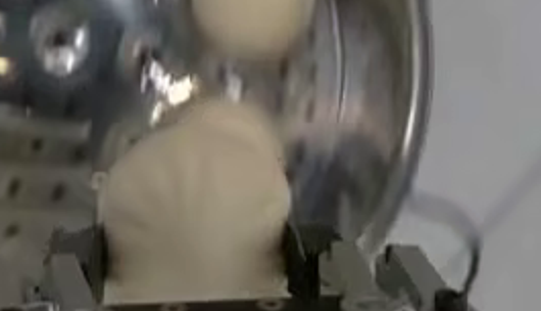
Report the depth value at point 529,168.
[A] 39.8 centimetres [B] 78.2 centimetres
B
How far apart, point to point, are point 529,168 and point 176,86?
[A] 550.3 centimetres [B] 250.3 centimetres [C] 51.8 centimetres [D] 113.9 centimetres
C
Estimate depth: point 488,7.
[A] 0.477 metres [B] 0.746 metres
B
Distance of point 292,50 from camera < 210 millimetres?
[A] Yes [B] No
B
